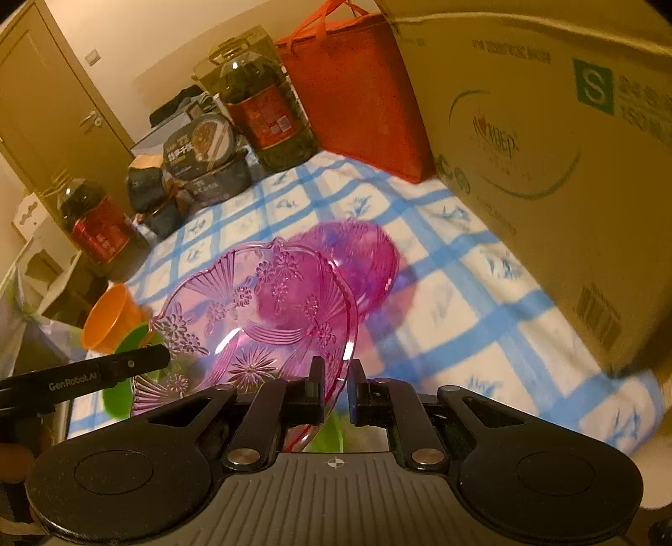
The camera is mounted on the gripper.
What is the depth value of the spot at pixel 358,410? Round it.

It's 9 centimetres away.

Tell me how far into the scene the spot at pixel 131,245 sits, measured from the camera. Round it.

Close to 68 centimetres.

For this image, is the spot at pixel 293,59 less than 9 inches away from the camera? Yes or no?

No.

